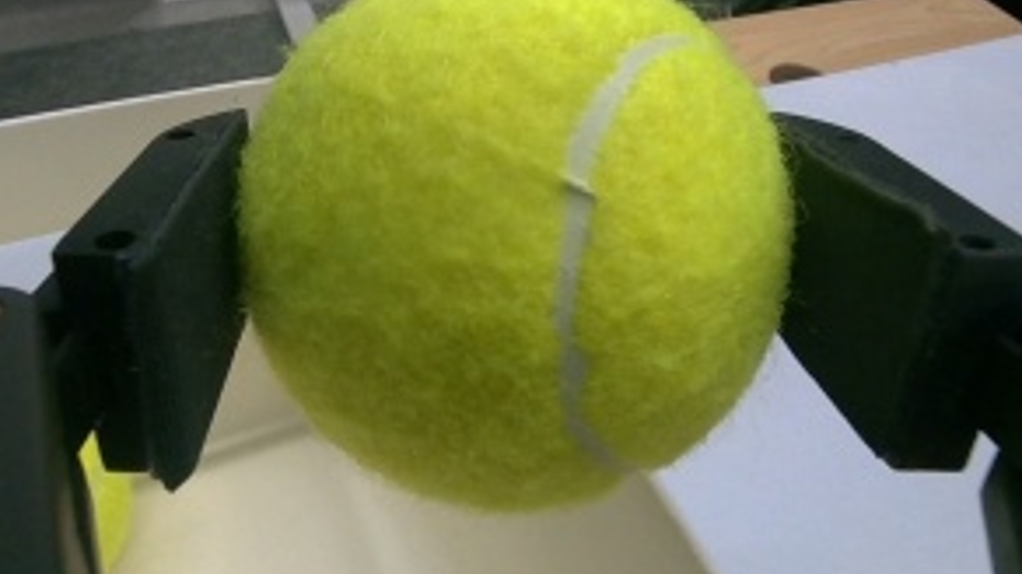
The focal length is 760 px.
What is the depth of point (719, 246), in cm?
8.2
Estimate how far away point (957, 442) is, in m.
0.083
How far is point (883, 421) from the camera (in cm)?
8.5
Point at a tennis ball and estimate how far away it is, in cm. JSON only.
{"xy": [512, 201], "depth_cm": 7.8}
